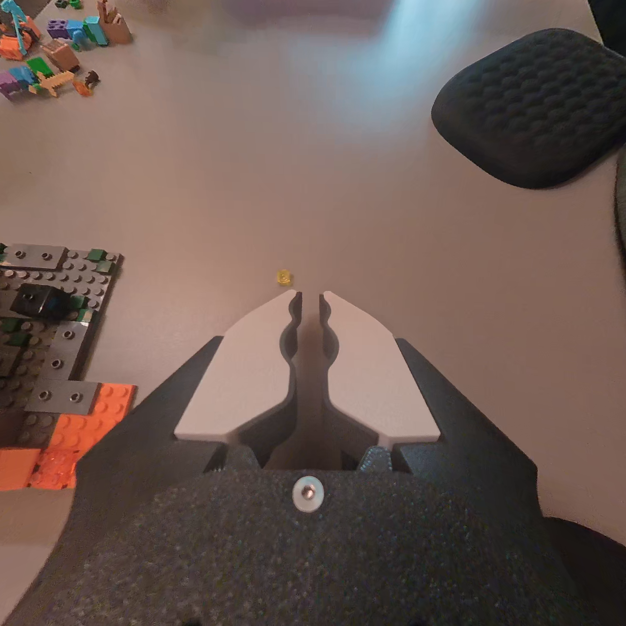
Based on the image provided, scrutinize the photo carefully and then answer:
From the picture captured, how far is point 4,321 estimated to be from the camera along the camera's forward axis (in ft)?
0.489

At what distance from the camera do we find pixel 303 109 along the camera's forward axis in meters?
0.225

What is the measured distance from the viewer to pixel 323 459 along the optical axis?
13.5cm

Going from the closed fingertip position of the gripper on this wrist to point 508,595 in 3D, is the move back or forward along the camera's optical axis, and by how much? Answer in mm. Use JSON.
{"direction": "back", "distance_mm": 105}

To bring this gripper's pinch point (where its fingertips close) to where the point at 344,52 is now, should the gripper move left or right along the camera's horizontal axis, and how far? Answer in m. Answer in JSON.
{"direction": "right", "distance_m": 0.032}

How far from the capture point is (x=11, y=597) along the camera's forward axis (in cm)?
11.3

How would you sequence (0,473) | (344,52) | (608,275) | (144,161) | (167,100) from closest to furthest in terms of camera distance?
(0,473), (608,275), (144,161), (167,100), (344,52)

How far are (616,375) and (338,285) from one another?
16.9cm

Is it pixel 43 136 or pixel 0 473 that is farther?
pixel 43 136

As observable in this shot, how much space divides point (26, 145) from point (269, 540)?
0.315 m

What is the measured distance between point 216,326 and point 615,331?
0.796 ft

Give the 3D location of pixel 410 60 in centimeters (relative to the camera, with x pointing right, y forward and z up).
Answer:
(9.3, 25.1, 24.2)

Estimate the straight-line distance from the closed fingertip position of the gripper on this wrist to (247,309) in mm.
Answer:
43

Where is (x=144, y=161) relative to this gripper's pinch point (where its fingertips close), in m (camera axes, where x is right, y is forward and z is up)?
(-0.127, 0.057, 0.107)

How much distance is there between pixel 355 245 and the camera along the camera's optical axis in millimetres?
179

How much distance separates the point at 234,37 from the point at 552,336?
0.375 meters

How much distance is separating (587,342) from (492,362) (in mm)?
62

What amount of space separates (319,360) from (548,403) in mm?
129

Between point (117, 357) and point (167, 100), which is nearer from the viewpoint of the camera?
point (117, 357)

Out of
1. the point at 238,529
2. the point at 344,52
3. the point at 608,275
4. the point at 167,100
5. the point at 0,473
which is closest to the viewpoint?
the point at 238,529

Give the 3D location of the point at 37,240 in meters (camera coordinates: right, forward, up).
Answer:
(-0.183, 0.175, 0.048)

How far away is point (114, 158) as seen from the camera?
20.1 cm

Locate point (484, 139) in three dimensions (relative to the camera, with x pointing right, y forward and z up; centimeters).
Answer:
(12.9, 19.7, 13.0)

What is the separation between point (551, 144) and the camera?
190mm

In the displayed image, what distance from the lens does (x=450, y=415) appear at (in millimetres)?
68

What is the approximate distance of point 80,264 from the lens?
164mm

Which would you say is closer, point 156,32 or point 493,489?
point 493,489
